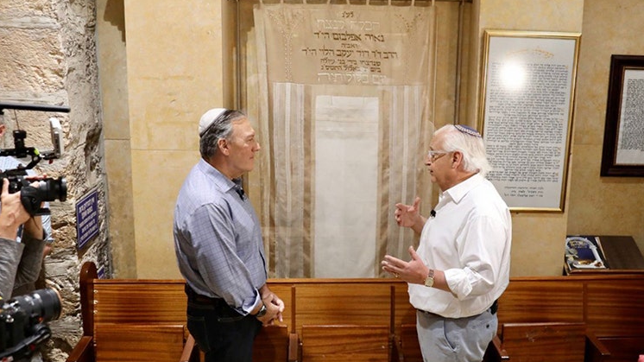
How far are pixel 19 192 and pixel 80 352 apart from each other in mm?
1100

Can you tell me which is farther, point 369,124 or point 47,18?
point 369,124

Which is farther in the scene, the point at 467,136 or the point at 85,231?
the point at 85,231

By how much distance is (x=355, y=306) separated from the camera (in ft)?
11.7

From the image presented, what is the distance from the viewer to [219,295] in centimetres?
290

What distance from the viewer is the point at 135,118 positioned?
375 centimetres

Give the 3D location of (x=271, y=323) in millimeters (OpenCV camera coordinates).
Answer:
(-248, 704, 3324)

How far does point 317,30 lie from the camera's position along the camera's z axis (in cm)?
393

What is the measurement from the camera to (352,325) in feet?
11.2

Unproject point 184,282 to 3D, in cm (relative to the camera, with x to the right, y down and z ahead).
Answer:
(-71, 53, 350)

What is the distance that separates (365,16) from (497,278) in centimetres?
179

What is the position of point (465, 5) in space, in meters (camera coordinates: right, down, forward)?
(0.85, -1.03, 3.96)

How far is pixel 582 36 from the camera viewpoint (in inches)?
156

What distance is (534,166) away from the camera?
385cm

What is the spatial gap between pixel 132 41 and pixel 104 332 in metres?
1.53

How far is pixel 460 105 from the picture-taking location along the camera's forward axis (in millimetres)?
4084

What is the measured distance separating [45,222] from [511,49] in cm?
264

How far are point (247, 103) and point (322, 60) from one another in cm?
52

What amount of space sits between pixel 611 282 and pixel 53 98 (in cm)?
310

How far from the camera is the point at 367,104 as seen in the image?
13.2 ft
